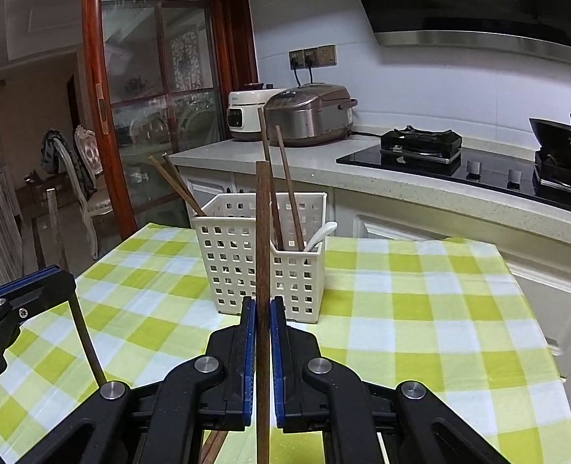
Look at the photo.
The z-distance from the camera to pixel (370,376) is 28.8 centimetres.
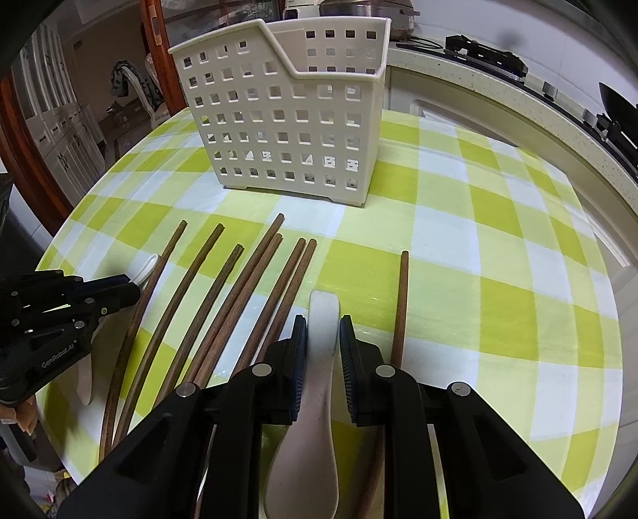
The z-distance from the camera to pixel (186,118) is 38.6 centimetres.
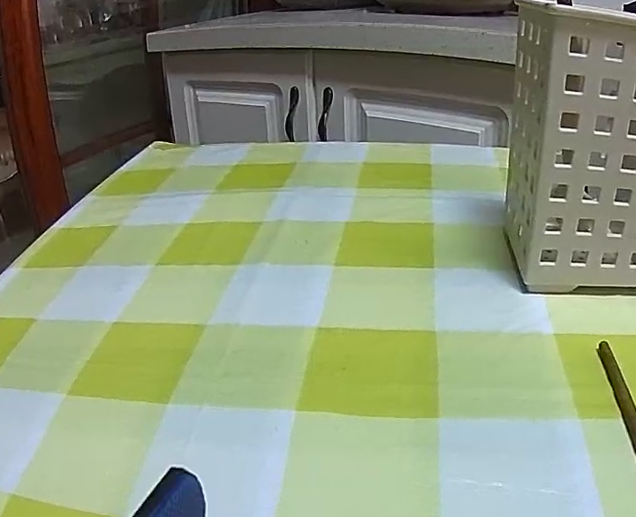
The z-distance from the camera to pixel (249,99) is 93.5 centimetres.
